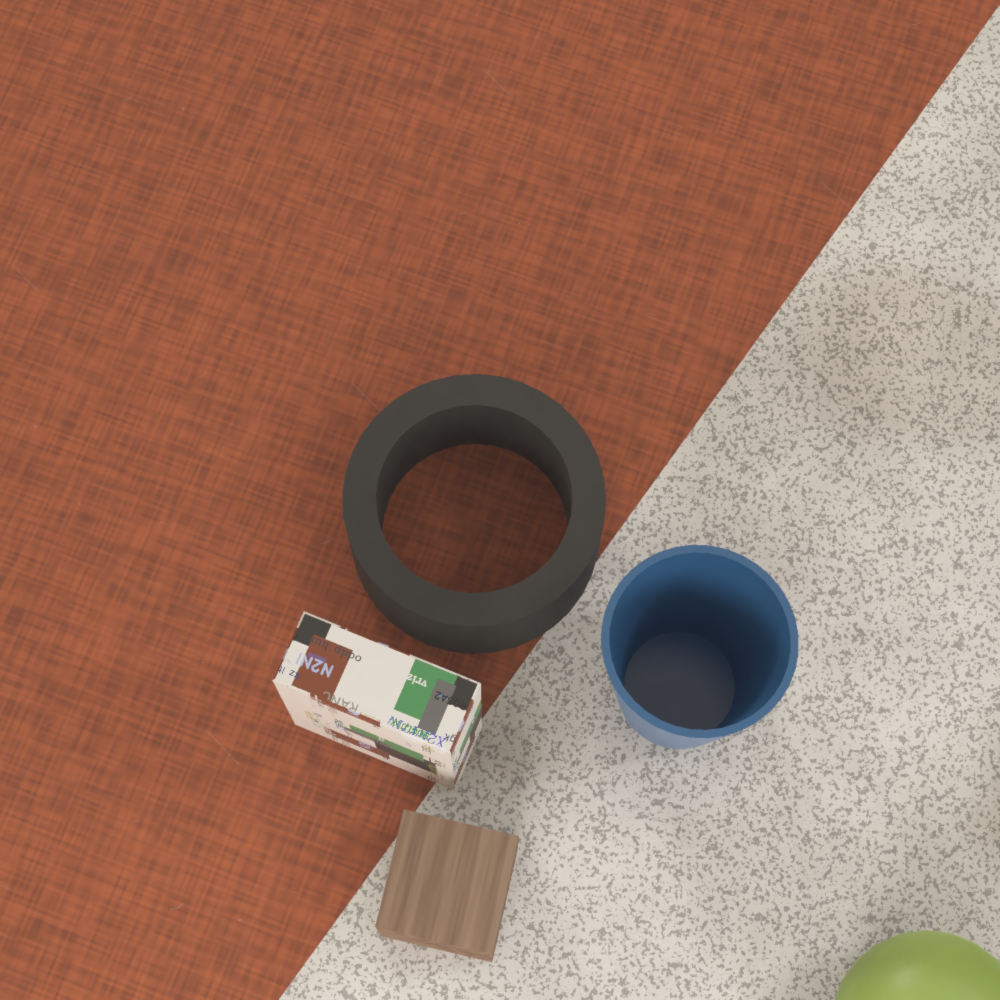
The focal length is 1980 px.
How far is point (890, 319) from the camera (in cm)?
84.1
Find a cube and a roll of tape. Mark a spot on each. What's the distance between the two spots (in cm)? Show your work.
Cube: at (447, 885), depth ~ 72.8 cm
Roll of tape: at (467, 423), depth ~ 79.8 cm
Gap in the image plane ~ 17.2 cm
Depth gap = 79.8 - 72.8 = 7.0 cm
Distance = sqrt(gap in the image plane**2 + depth gap**2) = sqrt(17.2**2 + 7.0**2) = 18.6 cm
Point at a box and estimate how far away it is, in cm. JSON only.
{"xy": [380, 700], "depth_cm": 70.3}
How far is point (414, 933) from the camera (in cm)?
72.3
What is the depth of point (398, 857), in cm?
73.1
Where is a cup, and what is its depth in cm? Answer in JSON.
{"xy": [698, 645], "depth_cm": 79.5}
